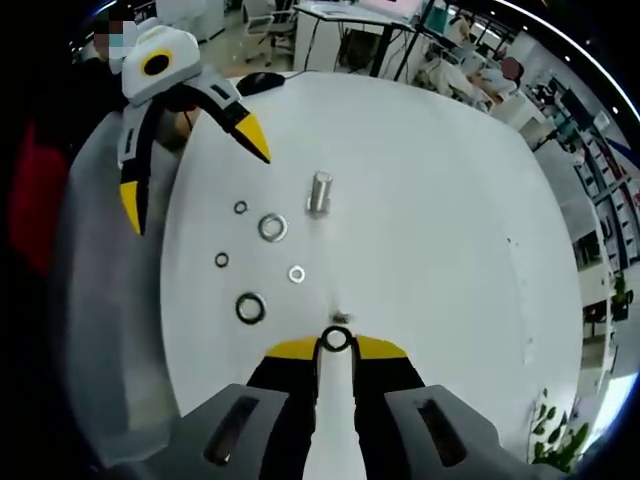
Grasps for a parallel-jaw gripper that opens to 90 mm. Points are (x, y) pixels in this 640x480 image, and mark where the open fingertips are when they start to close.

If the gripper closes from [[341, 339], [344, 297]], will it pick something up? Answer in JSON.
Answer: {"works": true}

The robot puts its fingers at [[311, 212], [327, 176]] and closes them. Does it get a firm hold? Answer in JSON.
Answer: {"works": true}

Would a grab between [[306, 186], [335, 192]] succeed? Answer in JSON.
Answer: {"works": true}

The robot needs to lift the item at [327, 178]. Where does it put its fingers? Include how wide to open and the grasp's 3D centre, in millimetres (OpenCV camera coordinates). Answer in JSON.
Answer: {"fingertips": [[302, 193], [336, 196]], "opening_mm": 38, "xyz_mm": [-8, -56, 232]}

